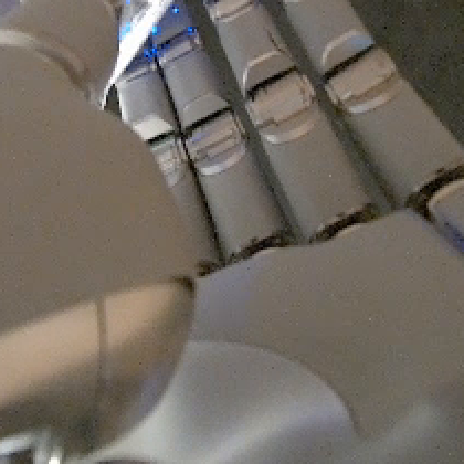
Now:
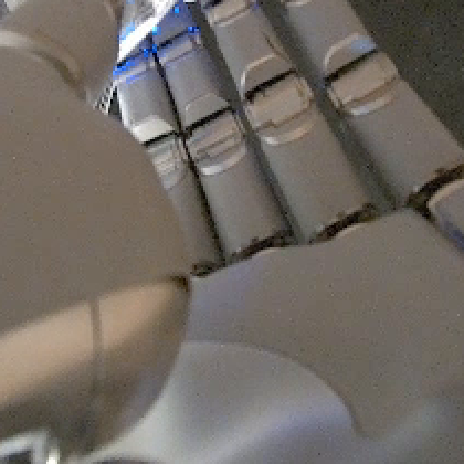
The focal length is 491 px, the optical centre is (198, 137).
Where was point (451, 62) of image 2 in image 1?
[439, 29]
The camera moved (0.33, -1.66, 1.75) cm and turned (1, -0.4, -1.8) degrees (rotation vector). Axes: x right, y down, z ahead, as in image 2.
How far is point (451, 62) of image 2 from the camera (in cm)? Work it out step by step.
Match in image 1: (439, 29)
Lens distortion: small, but non-square pixels can throw off triangulation
Depth ≈ 46.2 cm
